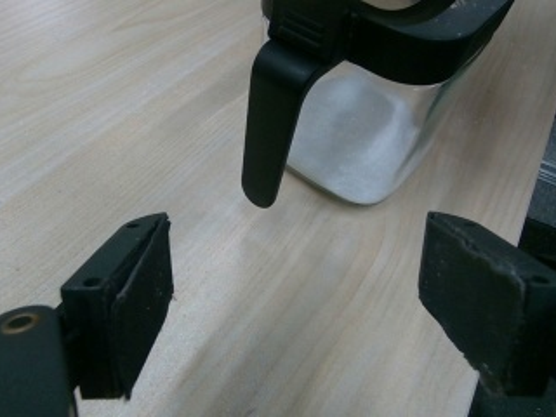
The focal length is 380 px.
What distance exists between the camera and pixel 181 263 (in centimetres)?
14.9

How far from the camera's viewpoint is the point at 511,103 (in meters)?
0.235

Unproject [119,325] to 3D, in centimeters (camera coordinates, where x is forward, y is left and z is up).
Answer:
(6.4, 2.8, -2.0)

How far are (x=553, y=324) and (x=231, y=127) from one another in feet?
0.537

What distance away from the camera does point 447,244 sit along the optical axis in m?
0.087

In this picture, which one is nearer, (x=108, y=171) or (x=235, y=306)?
(x=235, y=306)

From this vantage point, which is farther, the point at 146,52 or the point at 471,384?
the point at 146,52

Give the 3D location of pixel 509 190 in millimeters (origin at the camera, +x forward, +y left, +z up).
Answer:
(190, -115, 9)

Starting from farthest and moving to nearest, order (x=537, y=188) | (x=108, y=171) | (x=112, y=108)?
1. (x=537, y=188)
2. (x=112, y=108)
3. (x=108, y=171)

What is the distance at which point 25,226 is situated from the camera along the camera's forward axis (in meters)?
0.150

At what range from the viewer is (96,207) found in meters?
0.160

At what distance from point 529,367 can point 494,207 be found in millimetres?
131

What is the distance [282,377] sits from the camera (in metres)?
0.127

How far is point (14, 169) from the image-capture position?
167 mm

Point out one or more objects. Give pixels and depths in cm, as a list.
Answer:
- jar (369,138): 19.8 cm

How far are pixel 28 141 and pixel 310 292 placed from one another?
0.153 meters

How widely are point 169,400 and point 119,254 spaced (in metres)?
0.070

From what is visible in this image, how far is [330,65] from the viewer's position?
0.361 feet
